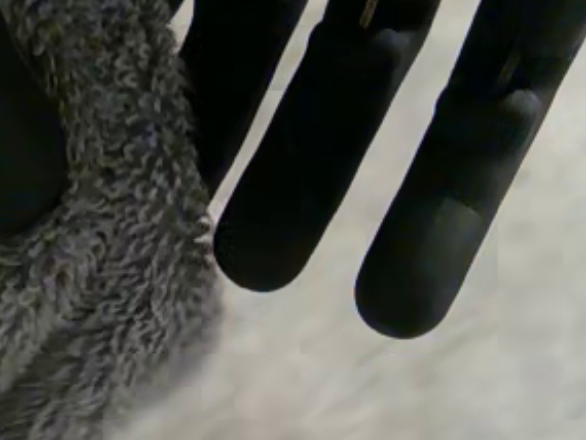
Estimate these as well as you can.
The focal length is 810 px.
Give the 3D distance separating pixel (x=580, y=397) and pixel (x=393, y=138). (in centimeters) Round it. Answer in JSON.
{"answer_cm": 26}
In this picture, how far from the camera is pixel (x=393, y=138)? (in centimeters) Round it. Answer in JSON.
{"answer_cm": 72}
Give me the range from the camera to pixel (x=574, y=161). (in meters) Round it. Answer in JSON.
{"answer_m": 0.76}
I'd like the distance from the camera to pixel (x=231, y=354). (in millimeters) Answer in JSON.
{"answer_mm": 595}
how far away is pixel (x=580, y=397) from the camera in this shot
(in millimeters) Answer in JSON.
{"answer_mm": 676}
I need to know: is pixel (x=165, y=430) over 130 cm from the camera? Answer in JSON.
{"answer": false}
